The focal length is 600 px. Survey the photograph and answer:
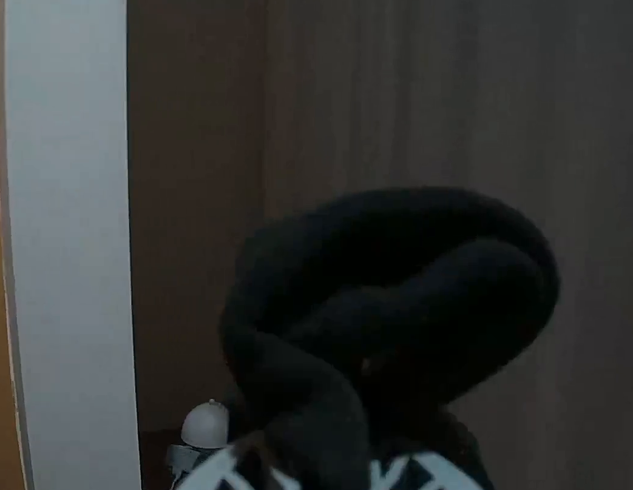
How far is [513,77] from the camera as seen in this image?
111.5 cm

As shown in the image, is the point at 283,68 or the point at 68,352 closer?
the point at 68,352

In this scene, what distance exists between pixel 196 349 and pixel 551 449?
1380 mm

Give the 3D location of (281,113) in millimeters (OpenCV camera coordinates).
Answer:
(-118, -445, 1990)

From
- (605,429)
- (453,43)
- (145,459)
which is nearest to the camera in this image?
(605,429)

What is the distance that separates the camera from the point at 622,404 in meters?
0.957

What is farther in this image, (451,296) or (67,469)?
(67,469)

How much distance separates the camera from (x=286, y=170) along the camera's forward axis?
6.481 ft

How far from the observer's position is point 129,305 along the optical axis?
3.681 feet

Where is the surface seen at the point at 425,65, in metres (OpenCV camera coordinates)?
(0.248, -0.413, 1.340)

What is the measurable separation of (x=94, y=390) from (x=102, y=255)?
0.263 m

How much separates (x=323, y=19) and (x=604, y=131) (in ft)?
3.324

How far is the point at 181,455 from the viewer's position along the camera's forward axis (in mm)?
1855

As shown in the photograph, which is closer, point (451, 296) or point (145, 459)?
point (451, 296)

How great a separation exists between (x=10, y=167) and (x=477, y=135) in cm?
88.4

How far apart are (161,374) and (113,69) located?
4.295 feet

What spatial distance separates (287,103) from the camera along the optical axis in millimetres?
1955

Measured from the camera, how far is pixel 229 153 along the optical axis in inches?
81.46

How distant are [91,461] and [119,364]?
202mm

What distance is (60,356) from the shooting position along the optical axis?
1.073 metres

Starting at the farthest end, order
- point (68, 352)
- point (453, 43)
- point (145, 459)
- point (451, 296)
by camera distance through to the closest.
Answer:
point (145, 459), point (453, 43), point (68, 352), point (451, 296)

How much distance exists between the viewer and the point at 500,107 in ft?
3.771

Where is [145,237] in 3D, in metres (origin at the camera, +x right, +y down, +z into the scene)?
(-0.572, -0.027, 1.975)
